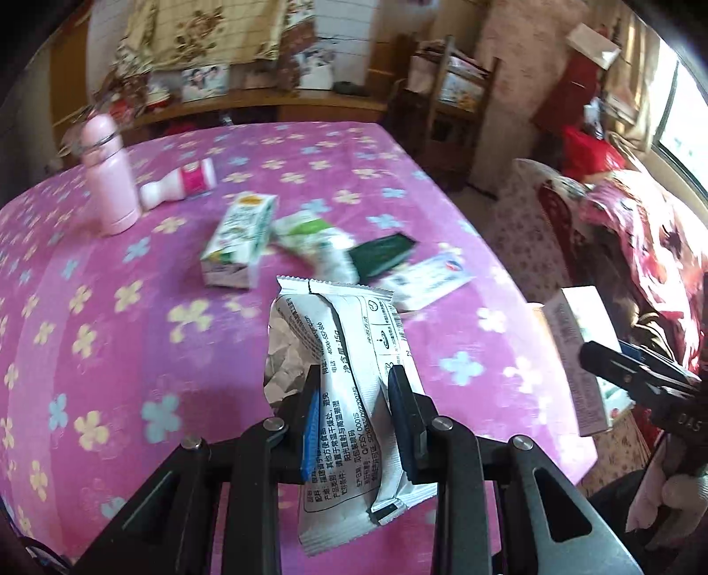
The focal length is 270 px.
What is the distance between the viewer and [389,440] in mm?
99

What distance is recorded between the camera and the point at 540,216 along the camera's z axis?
0.698 m

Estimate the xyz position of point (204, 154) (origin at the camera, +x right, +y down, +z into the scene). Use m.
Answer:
(-0.295, -0.297, 0.421)

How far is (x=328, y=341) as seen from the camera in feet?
0.381

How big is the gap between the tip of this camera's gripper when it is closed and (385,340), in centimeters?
2.3

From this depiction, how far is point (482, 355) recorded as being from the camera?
0.245 m

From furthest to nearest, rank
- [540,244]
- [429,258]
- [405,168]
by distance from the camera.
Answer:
[540,244], [405,168], [429,258]

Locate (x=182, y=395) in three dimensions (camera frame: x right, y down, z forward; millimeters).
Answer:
(-133, 71, 172)

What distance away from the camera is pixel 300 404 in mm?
89

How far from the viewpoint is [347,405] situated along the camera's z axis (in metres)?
0.100

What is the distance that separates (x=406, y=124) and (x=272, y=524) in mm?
1703

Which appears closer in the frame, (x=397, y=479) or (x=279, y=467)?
(x=279, y=467)

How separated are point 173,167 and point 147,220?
0.177m

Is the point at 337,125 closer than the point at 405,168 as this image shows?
No

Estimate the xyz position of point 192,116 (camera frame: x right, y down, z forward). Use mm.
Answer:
(-809, -942, 946)

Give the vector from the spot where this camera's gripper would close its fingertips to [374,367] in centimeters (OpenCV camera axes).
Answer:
(1.0, -0.7, -1.3)

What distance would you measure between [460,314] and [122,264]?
0.393 meters

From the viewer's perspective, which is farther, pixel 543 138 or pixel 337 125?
pixel 543 138

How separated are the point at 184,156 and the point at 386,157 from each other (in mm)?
422

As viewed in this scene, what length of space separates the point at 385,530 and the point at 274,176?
1.506ft

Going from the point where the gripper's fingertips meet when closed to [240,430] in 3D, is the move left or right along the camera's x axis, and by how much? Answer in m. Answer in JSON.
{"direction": "left", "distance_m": 0.081}

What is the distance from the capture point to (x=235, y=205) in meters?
0.262

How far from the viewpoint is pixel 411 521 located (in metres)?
0.146

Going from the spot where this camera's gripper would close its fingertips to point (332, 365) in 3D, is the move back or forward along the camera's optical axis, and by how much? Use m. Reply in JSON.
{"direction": "back", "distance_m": 0.021}

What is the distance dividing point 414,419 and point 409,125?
5.176ft

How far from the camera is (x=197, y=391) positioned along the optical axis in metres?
0.178

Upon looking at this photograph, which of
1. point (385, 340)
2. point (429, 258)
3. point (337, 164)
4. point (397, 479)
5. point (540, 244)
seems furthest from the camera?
point (540, 244)
